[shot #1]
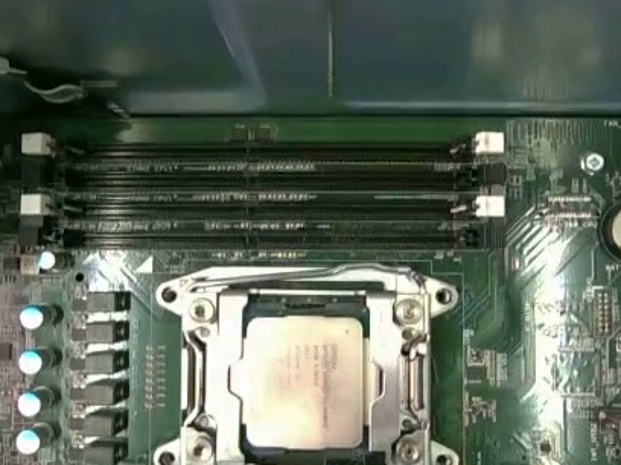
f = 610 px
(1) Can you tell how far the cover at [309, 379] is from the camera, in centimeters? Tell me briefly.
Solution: Close to 19.6cm.
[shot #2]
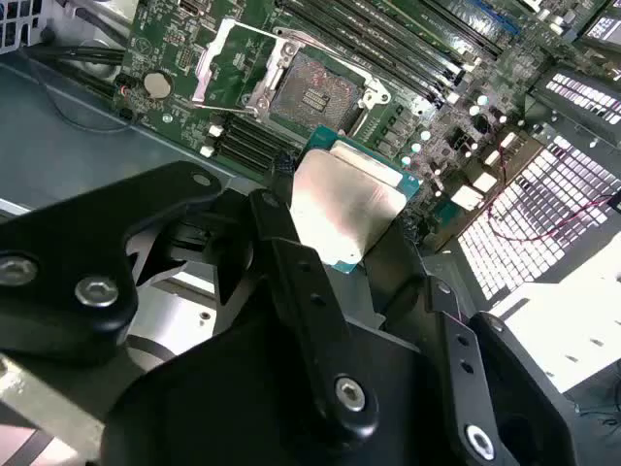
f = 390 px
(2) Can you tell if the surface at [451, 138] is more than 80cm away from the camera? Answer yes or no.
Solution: no
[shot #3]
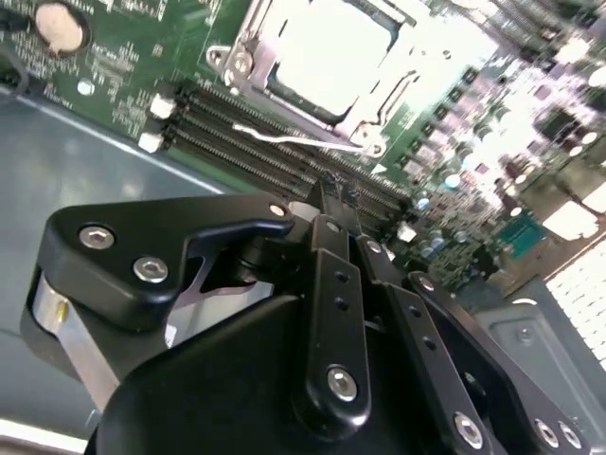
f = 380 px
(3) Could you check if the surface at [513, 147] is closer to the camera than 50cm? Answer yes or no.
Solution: yes
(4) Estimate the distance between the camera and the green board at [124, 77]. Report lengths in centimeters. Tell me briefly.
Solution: 18.5cm.
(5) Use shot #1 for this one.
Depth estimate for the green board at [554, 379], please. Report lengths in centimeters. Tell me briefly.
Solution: Roughly 20.2cm.
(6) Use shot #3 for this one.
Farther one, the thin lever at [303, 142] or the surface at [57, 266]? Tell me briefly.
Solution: The thin lever at [303, 142], I'd say.
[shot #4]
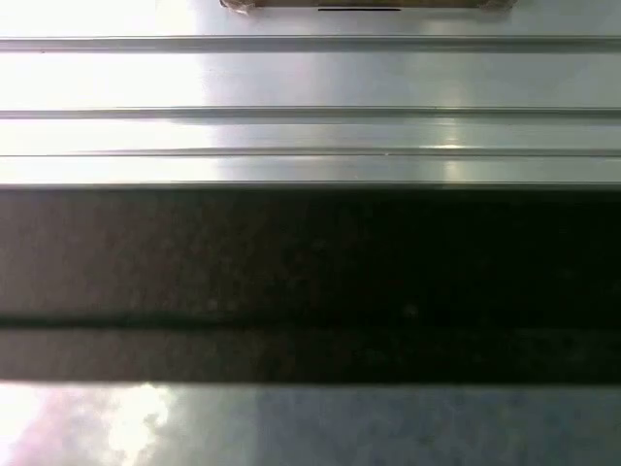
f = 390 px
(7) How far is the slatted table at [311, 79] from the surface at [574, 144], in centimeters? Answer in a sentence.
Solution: It comes to 14.6cm.
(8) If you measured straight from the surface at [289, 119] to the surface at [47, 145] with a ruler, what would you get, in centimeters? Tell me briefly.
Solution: About 13.2cm, straight-line.
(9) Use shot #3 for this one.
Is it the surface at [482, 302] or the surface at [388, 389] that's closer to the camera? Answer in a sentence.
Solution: It's the surface at [388, 389].
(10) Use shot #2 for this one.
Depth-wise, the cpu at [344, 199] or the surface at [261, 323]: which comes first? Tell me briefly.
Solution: The surface at [261, 323], by the look of it.
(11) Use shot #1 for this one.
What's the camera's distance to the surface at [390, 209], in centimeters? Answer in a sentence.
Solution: The depth is 20.6cm.
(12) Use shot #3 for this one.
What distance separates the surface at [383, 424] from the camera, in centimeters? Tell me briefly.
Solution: Somewhere near 6.7cm.
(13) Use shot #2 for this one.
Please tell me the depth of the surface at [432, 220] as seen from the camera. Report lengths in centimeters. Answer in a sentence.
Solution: Its depth is about 36.6cm.
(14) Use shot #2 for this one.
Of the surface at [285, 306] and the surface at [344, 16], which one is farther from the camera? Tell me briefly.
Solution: Looks like the surface at [344, 16].
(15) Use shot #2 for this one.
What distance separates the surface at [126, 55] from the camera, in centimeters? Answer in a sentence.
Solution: The surface at [126, 55] sits about 29.0cm away.
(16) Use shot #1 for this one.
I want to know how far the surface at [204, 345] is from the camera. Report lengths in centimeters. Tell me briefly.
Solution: Close to 20.3cm.
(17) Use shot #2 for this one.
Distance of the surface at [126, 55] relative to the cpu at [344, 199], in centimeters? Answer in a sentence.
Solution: I'd say 24.3cm.
